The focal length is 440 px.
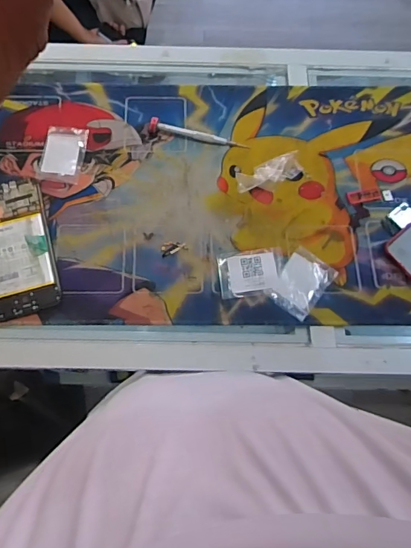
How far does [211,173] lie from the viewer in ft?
1.66

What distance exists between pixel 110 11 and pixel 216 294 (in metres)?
1.08

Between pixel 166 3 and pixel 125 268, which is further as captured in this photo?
pixel 166 3

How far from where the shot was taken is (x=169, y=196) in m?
0.50

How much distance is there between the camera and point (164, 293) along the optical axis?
0.47 meters

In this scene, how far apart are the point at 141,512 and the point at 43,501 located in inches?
2.83

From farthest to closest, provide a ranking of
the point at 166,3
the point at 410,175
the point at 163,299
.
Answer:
the point at 166,3
the point at 410,175
the point at 163,299

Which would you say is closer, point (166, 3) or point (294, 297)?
point (294, 297)

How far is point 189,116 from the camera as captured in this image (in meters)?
0.53

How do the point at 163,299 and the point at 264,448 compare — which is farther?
the point at 163,299

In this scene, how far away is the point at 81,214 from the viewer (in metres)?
0.48

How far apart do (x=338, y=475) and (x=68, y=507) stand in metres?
0.15

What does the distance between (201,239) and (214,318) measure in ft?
0.29

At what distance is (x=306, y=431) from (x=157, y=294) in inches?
8.92

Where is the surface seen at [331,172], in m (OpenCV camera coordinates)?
(0.147, -0.120, 0.521)

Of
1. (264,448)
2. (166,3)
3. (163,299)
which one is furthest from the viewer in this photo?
(166,3)

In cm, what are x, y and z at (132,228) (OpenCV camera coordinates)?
(-8.2, -5.1, 48.5)

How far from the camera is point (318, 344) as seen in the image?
1.543 ft

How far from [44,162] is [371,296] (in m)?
0.39

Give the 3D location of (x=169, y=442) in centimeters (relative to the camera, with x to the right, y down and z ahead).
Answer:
(-2.4, 10.5, 28.9)

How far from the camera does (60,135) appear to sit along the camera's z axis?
504 mm

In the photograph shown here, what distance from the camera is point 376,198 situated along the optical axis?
515mm

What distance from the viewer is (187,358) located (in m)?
0.46
